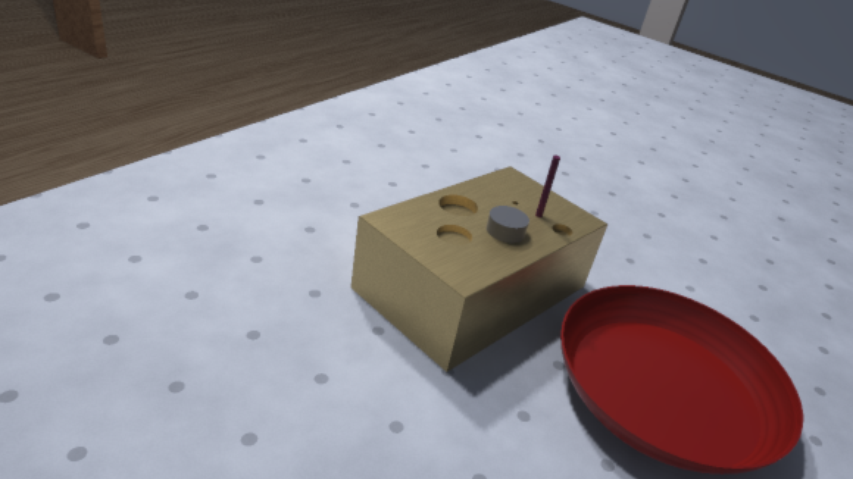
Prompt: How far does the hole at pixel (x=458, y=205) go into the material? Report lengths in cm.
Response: 0.8

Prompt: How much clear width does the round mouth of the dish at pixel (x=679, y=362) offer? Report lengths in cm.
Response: 14.2

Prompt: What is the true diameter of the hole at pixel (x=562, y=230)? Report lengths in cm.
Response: 1.4

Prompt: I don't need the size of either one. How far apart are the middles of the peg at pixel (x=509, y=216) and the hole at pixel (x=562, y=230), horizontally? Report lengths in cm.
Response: 4.1

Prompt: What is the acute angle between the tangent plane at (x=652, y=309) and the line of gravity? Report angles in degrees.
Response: 35

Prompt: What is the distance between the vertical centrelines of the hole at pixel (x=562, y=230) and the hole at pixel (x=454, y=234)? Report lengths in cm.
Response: 7.7

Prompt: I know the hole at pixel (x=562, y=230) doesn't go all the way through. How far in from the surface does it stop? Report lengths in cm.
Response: 0.5

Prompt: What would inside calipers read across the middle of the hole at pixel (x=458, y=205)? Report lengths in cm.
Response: 2.6

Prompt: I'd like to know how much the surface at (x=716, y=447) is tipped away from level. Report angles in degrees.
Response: 0

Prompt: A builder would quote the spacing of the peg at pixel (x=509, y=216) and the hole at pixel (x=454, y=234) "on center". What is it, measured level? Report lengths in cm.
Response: 3.5

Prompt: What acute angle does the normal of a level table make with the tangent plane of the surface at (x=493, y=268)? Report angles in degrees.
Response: 90

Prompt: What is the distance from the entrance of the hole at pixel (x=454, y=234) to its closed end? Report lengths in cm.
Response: 0.5

